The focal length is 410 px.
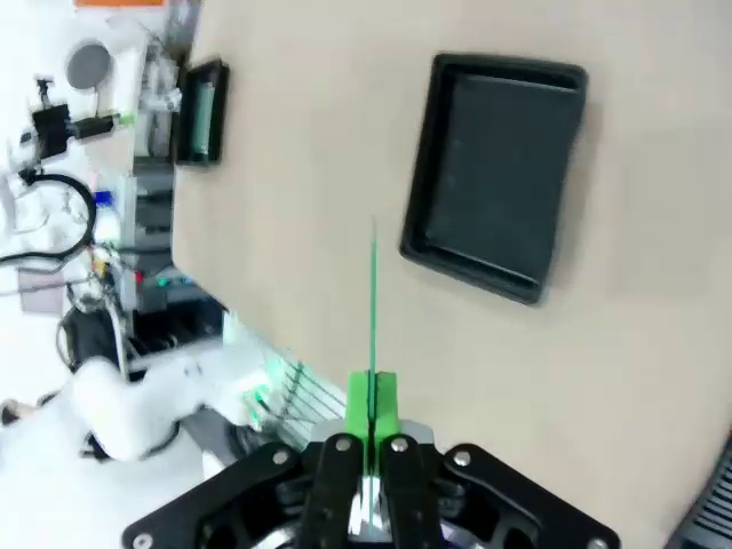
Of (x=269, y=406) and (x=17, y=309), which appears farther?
(x=17, y=309)

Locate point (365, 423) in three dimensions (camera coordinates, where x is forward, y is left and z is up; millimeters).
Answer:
(120, 0, -42)

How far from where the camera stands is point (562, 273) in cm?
30.5

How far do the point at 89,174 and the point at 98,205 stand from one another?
1.800ft

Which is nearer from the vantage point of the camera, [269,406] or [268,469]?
[268,469]

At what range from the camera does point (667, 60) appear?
0.214m

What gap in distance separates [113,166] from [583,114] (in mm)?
1838

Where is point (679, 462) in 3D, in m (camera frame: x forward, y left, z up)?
(0.241, -0.258, -0.146)

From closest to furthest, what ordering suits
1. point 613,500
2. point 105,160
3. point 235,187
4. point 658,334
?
point 658,334, point 613,500, point 235,187, point 105,160

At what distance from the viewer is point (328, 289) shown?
490 millimetres

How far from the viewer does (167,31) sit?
2.528 m

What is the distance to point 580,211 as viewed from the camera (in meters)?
0.287

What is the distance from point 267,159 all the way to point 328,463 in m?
0.511

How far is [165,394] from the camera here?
0.690m

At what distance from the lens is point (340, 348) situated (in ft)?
1.616

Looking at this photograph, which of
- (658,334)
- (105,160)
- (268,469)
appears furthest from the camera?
(105,160)

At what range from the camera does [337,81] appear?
432 millimetres

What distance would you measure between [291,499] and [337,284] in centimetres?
38.7

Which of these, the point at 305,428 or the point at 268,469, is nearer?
the point at 268,469

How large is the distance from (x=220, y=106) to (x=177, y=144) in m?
0.135

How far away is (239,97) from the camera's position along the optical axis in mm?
567

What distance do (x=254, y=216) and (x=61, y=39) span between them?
2974 millimetres

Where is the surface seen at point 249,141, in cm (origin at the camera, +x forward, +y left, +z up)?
(55.9, 17.1, 21.1)
